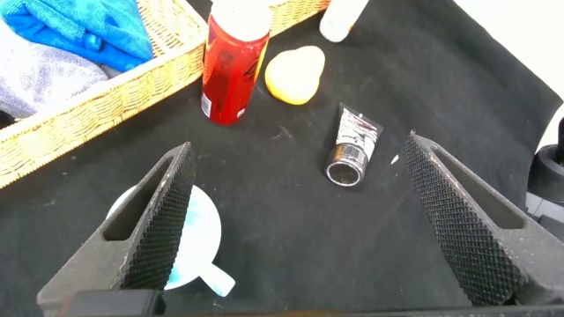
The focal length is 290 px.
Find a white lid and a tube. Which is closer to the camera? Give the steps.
White lid: at (241, 16), depth ≈ 24.6 cm
Tube: at (359, 133), depth ≈ 37.7 cm
Depths: 24.6 < 37.7
Answer: white lid
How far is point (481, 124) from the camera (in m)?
0.507
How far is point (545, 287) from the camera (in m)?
0.066
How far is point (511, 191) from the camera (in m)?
0.457
